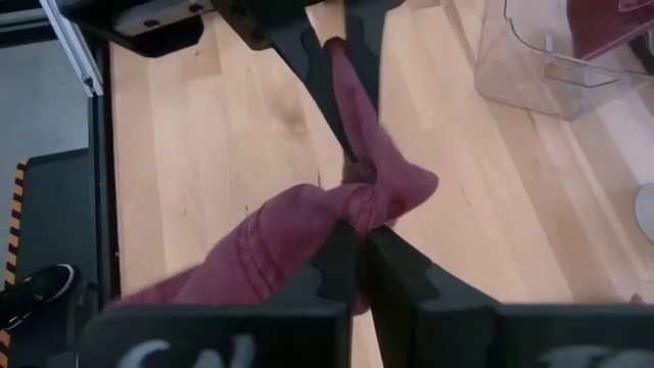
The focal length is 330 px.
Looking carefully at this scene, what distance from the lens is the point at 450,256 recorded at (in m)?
0.368

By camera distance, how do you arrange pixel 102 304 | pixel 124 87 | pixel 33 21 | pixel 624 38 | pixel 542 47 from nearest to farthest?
pixel 102 304 → pixel 624 38 → pixel 124 87 → pixel 542 47 → pixel 33 21

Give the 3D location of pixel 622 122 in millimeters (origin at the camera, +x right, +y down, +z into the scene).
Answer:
(390, -80, 432)

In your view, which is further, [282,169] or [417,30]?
[417,30]

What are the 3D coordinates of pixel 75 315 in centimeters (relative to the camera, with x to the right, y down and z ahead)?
(-23.2, 12.2, 30.2)

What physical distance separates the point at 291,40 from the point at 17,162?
158.0cm

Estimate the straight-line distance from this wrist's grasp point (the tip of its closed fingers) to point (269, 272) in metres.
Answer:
0.035

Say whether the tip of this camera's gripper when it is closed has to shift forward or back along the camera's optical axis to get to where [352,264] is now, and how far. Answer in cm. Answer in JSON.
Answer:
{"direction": "back", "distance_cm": 3.5}

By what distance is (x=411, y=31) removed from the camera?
47.4cm

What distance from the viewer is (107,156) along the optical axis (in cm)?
39.2

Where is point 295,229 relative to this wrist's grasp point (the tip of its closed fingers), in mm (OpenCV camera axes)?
(-22, -2, 9)

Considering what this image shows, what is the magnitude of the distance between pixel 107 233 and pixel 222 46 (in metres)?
0.278

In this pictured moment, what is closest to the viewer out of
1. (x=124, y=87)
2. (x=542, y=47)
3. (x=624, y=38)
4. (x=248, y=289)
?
(x=248, y=289)

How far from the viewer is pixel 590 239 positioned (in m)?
0.379

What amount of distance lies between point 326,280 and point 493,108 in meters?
0.445

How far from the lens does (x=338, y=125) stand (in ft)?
0.419

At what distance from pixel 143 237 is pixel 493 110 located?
1.489ft

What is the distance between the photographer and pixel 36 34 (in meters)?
1.431

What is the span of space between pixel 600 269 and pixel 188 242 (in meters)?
0.460

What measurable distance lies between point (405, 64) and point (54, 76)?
155.6 centimetres

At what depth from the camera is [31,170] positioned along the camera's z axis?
1193 millimetres

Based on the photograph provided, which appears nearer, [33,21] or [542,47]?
[542,47]

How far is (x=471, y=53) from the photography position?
18.25 inches

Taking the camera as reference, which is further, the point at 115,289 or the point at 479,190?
the point at 479,190

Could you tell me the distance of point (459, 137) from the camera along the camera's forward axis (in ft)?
1.374

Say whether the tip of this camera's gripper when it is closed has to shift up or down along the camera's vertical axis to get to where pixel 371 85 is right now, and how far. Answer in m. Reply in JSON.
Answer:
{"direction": "up", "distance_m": 0.056}

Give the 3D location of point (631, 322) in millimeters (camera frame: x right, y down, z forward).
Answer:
(32, 15, 34)
